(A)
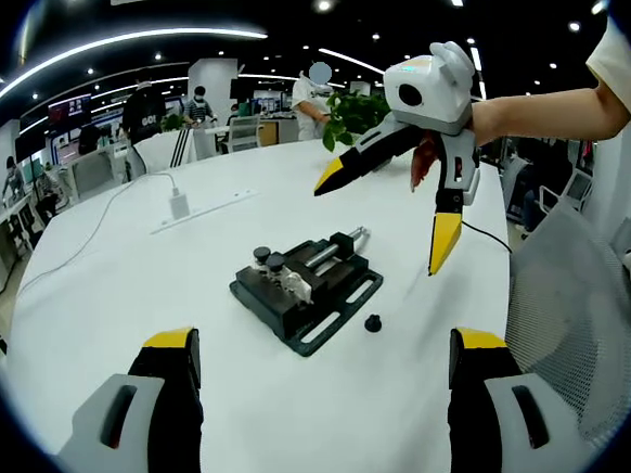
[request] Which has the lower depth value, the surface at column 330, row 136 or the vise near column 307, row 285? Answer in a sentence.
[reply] It's the vise near column 307, row 285.
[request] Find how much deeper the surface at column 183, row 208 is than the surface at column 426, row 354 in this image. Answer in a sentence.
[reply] It's 23.6 centimetres farther away.
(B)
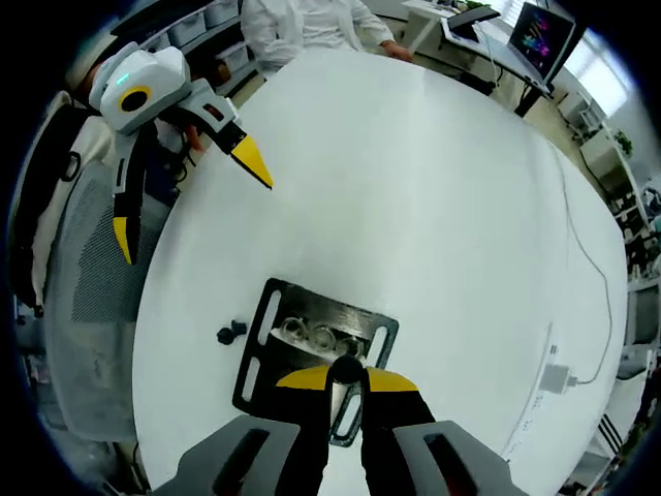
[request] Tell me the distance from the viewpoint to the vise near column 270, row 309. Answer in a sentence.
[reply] That's 20.5 centimetres.
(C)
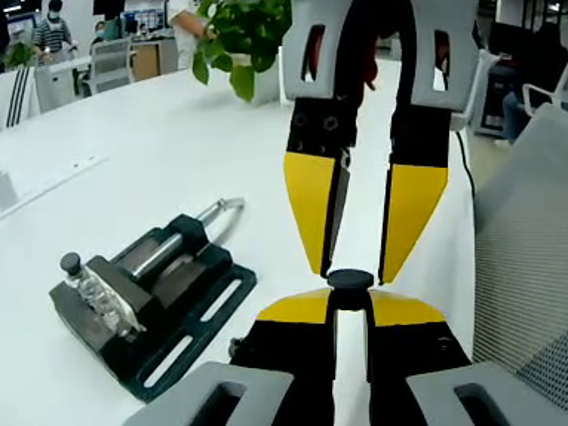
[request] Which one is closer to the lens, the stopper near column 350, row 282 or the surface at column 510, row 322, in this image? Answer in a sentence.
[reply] It's the stopper near column 350, row 282.
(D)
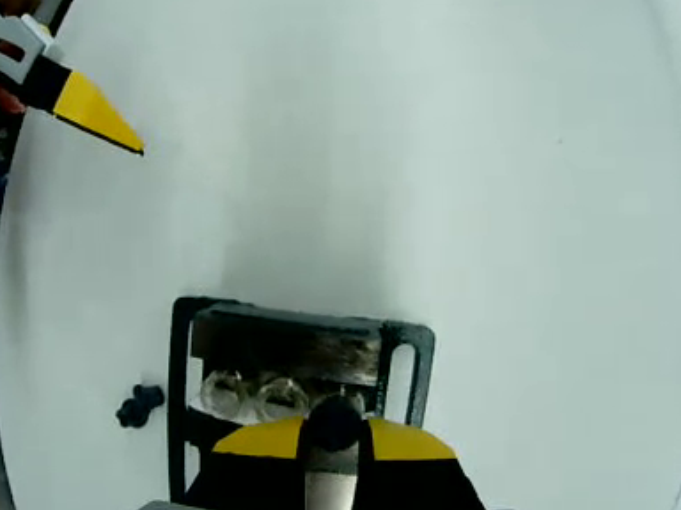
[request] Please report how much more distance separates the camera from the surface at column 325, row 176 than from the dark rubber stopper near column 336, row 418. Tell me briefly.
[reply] 7.5 centimetres.
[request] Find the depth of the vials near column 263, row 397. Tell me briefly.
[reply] About 13.7 centimetres.
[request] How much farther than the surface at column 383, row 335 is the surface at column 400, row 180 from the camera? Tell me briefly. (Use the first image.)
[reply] About 47.7 centimetres.
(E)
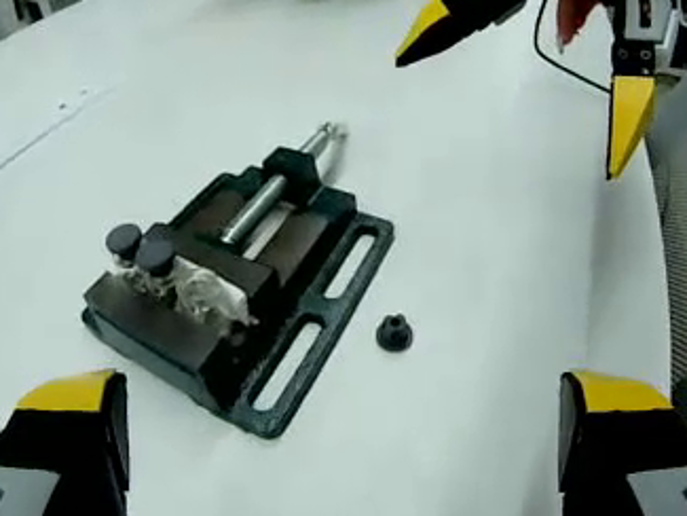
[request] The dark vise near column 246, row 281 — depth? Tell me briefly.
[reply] Depth: 19.7 centimetres.
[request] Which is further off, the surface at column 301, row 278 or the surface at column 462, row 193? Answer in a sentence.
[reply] The surface at column 462, row 193, it's more distant.
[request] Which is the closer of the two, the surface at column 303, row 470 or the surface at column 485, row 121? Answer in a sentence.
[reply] It's the surface at column 303, row 470.
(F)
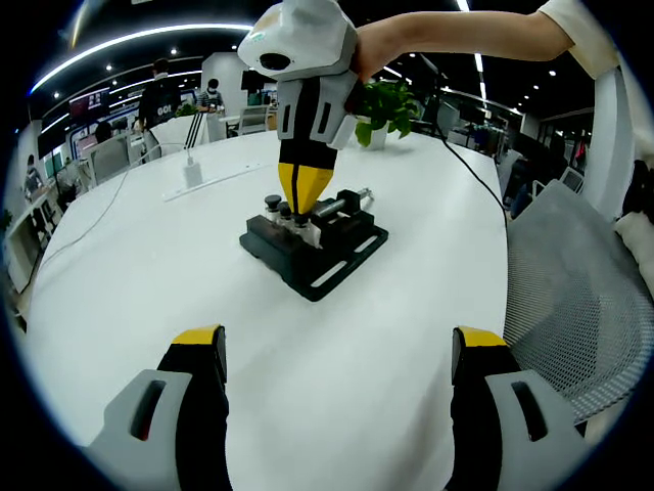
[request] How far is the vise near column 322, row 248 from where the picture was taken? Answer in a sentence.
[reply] The camera is 22.0 centimetres from the vise near column 322, row 248.
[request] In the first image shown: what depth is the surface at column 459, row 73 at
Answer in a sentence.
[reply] I'd say 11.9 centimetres.
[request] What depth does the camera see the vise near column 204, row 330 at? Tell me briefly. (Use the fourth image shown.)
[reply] Looks like 14.6 centimetres.
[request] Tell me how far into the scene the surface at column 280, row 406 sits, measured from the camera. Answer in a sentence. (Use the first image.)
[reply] The surface at column 280, row 406 sits about 15.0 centimetres away.
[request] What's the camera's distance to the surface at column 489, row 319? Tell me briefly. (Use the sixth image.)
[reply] Looks like 17.7 centimetres.
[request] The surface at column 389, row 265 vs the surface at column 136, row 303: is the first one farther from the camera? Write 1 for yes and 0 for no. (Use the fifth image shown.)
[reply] 1
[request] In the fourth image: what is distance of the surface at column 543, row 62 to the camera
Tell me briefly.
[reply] 19.3 centimetres from the camera.
